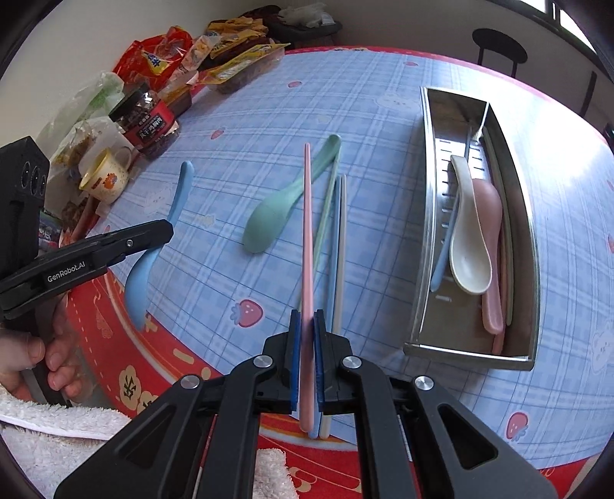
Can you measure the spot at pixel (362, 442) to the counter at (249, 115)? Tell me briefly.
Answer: Looks like 40.0 centimeters.
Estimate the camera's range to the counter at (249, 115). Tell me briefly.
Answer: 32.0 centimeters from the camera.
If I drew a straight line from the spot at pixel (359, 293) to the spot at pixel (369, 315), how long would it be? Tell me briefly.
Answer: Somewhere around 1.8 centimeters.
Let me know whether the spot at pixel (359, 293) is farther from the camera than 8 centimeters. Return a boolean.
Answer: true
